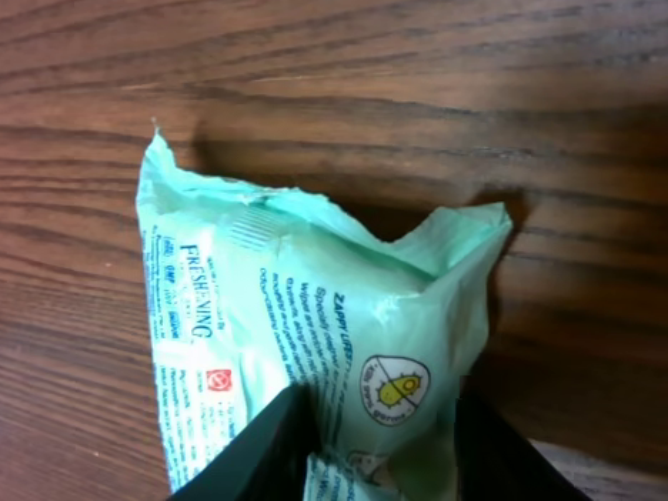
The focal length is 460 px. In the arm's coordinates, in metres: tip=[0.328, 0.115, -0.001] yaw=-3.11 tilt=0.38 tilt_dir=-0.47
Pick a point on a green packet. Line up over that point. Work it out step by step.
Green packet: at (291, 316)
Spot straight below the gripper: (386, 412)
Gap right in the picture ≈ -0.016 m
Gap up in the picture ≈ 0.022 m
Picture right, in the arm's axes = (cos(yaw), sin(yaw)) = (cos(-3.11), sin(-3.11)) = (-1.000, -0.032)
Picture up, in the arm's axes = (-sin(yaw), cos(yaw)) = (0.032, -1.000)
Move = gap right × picture right + gap up × picture up = -0.016 × (-1.000, -0.032) + 0.022 × (0.032, -1.000) = (0.017, -0.021) m
New position = tip + move = (0.328, 0.115) + (0.017, -0.021) = (0.345, 0.094) m
Length of the move = √(0.017² + (-0.021)²) = 0.027 m
Lined up already (within 0.02 m)? 0.027 ≥ 0.02, so no
